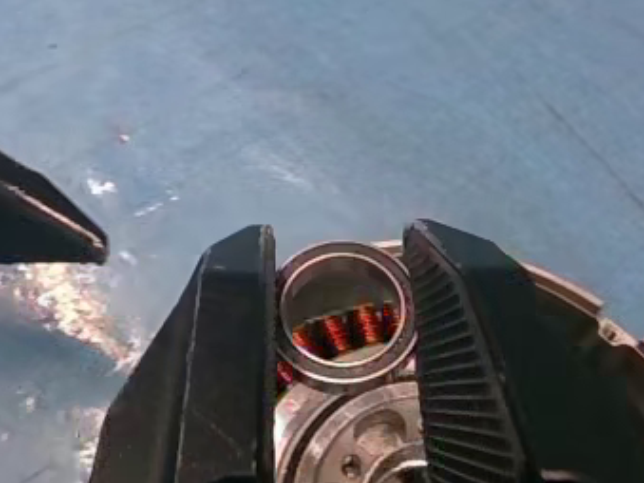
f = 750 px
what is distance of the point at (0,242) to the camera
(in millimetres) Answer: 151
Depth of the point at (454,116) from the viewer? (in millimetres) Answer: 226
Depth to the point at (213,2), please. (in millimetres) Answer: 256
How far does the camera sit from the point at (71,272)? (in millimetres) Answer: 189
Estimate the depth separation of the point at (94,345) relative to the point at (61,234). (in millimetres) Answer: 31
